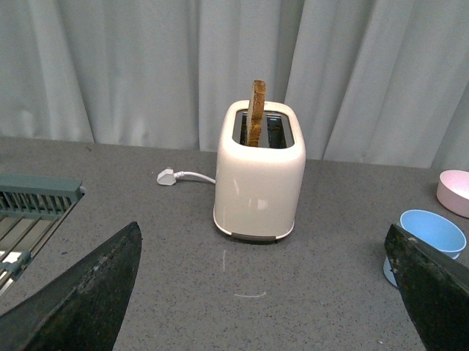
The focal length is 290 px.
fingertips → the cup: 0.434 m
